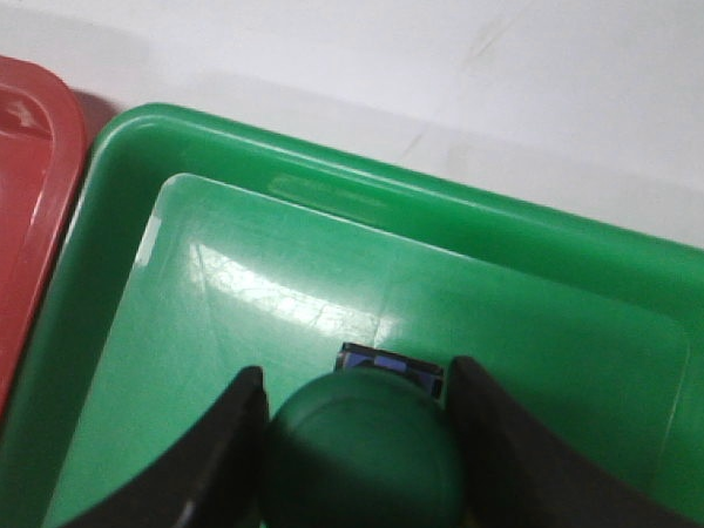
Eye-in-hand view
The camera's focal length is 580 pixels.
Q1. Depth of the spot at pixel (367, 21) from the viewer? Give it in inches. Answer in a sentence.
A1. The spot at pixel (367, 21) is at a depth of 9.4 inches.

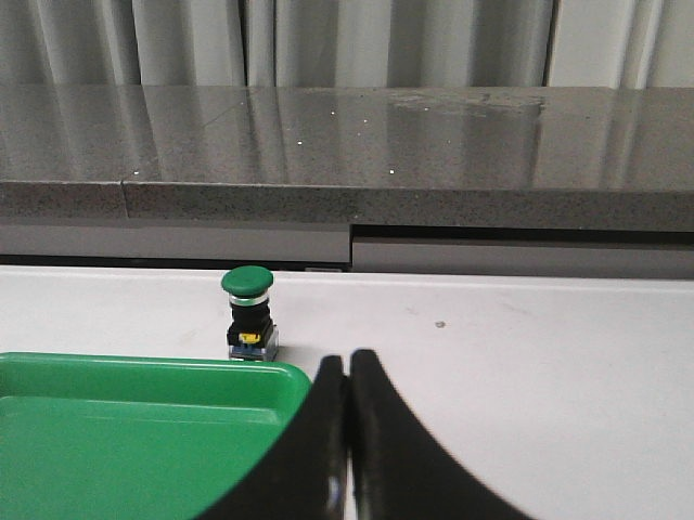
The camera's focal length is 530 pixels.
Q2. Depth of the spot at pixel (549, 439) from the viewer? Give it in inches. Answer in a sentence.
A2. The spot at pixel (549, 439) is at a depth of 13.9 inches.

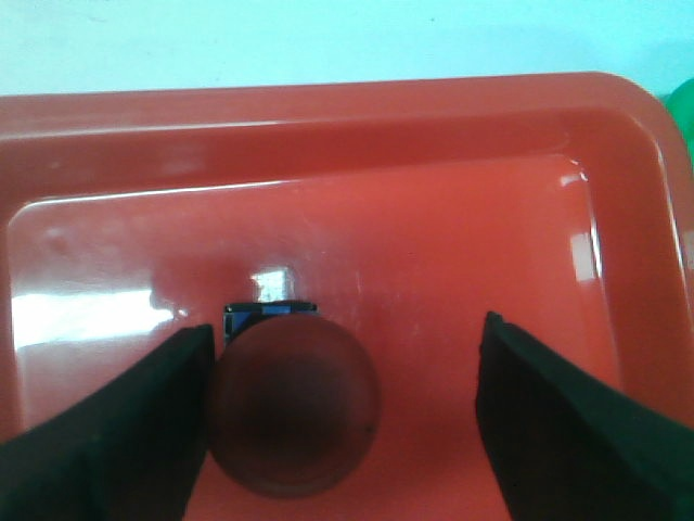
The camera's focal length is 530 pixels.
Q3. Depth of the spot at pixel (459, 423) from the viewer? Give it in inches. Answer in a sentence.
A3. The spot at pixel (459, 423) is at a depth of 8.0 inches.

